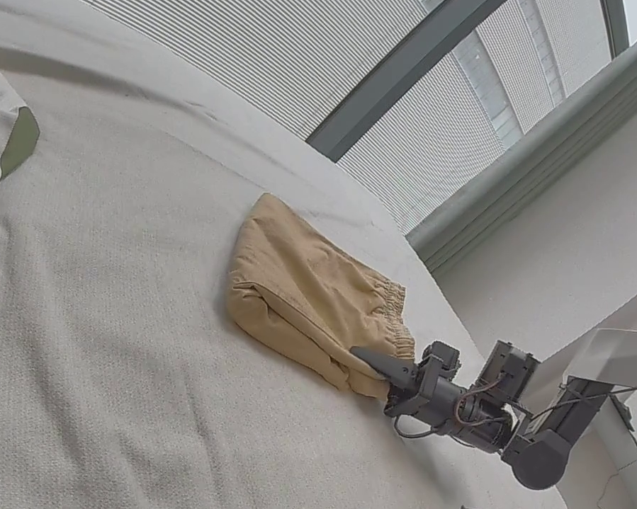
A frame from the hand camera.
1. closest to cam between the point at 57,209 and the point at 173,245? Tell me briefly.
The point at 57,209.
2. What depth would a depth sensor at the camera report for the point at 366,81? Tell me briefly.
Roughly 1.45 metres.
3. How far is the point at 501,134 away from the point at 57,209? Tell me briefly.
Just about 1.93 metres.
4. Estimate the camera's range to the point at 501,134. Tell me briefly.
Estimated at 1.74 metres.
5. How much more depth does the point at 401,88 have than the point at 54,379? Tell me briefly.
Just about 1.23 metres.
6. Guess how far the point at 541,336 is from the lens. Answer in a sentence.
The point at 541,336 sits about 1.76 metres away.
